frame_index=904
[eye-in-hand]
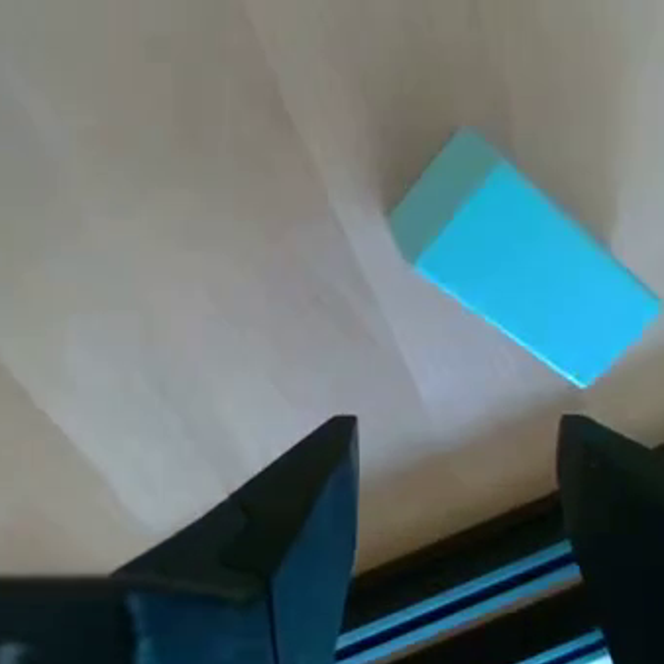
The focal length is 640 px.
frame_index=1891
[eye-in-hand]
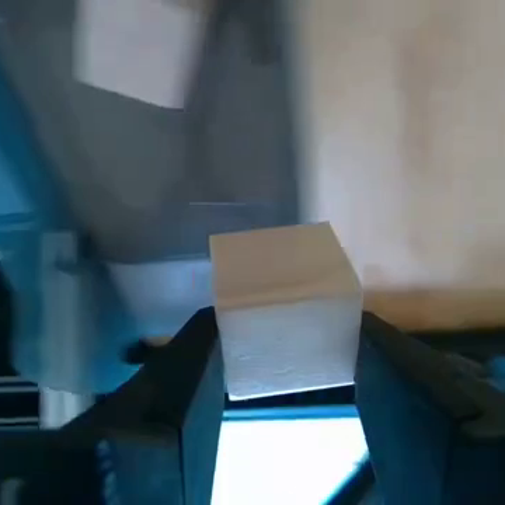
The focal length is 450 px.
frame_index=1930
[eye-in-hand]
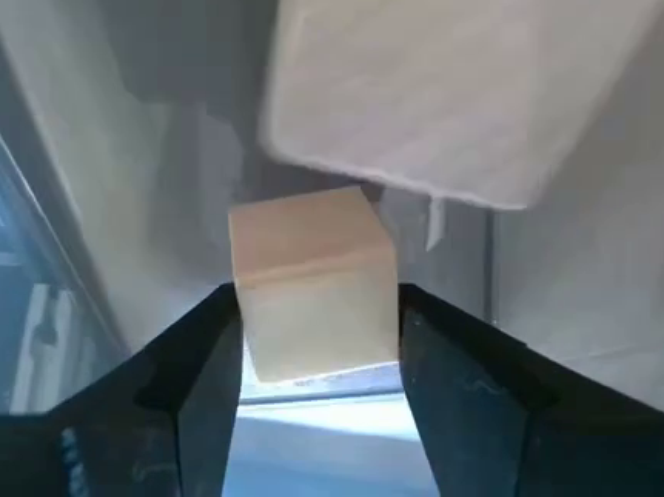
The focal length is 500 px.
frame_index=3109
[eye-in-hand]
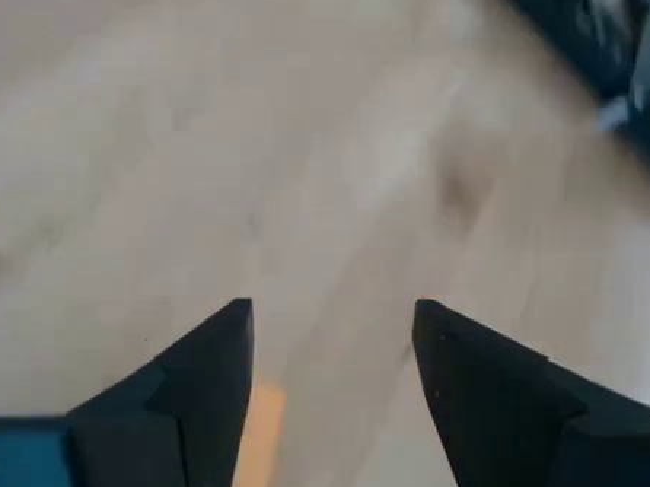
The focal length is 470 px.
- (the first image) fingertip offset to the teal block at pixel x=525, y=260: 2 cm right / 2 cm up / 5 cm forward
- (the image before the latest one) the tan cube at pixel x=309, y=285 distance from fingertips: 2 cm
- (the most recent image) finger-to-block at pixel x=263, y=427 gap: 8 cm
